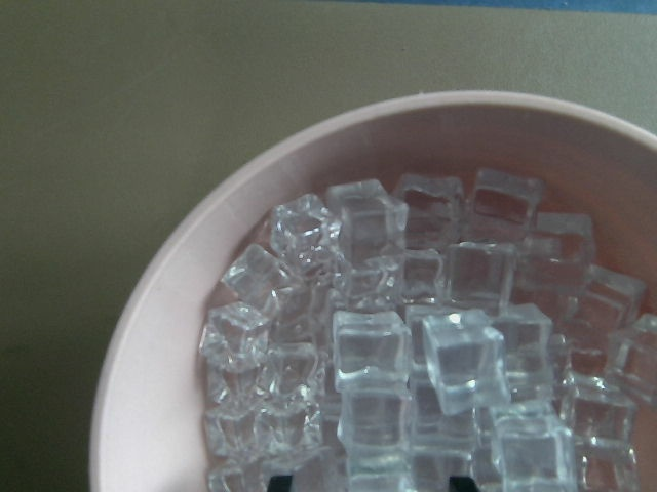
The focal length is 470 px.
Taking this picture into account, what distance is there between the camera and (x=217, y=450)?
17.7 centimetres

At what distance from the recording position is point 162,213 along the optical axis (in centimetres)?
22.1

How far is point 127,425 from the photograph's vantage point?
0.136 m

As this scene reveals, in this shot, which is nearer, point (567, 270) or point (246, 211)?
point (246, 211)

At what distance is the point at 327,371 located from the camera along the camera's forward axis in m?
0.166

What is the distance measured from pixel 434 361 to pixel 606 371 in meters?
0.067

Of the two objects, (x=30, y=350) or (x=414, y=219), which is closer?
(x=414, y=219)

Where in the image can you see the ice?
(411, 350)

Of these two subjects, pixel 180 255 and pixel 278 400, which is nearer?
pixel 180 255

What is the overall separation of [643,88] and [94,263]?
26.5 cm

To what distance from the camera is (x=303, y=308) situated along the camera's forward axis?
0.172 meters

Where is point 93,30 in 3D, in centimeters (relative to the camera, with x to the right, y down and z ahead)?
(-10.8, -9.8, 21.6)

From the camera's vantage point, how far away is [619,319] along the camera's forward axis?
16.9cm

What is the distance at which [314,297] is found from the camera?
0.562 ft

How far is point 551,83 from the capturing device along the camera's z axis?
215 mm

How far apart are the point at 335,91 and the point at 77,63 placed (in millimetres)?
119

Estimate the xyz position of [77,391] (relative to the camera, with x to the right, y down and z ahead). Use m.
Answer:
(-0.120, 0.070, 0.226)

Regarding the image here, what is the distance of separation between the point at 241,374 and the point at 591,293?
0.130m
